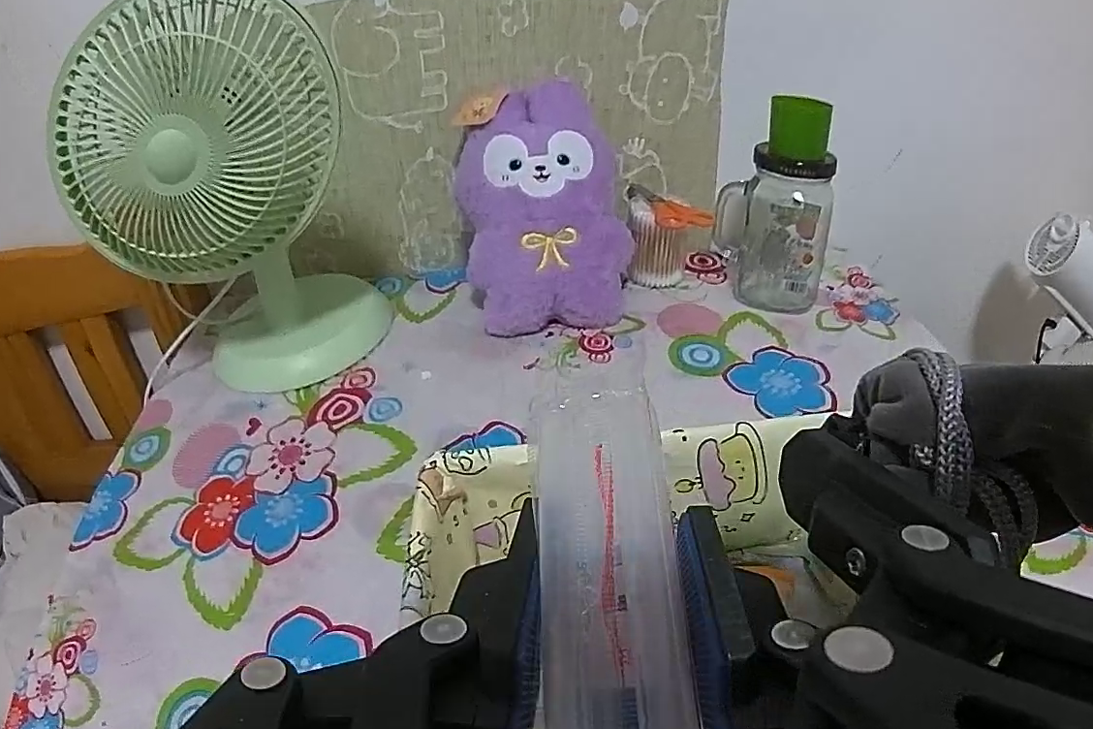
Accounting for perspective, the smaller of the purple plush toy and the green lid is the green lid.
The green lid, when compared with the purple plush toy in the photo, sits on the right.
For the green lid to get to the green desk fan, it must be dragged across the image to the left.
